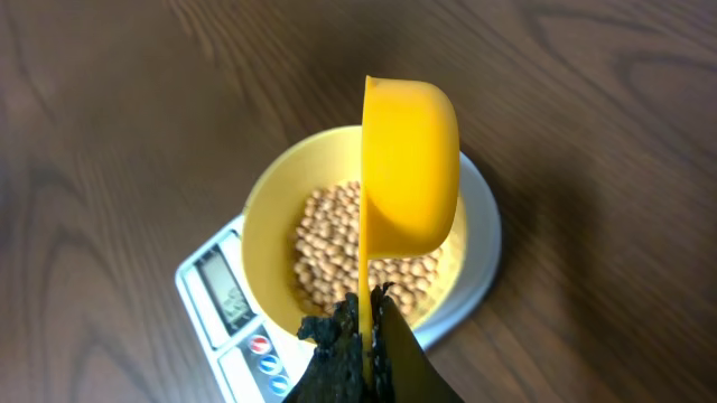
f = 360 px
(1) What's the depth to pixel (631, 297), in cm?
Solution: 21.7 centimeters
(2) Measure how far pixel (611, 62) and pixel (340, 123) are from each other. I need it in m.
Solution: 0.224 meters
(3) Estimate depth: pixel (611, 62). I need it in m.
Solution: 0.286 meters
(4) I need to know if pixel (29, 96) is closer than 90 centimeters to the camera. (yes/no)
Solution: yes
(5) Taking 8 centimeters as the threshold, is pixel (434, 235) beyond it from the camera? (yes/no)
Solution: yes
